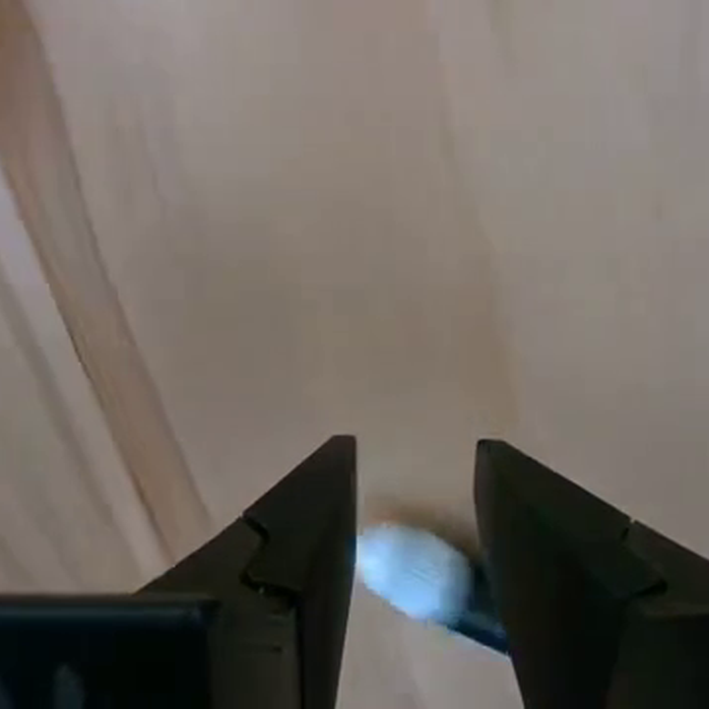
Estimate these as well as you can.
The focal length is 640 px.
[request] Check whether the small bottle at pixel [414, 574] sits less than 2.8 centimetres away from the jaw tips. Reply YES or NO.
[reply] NO.
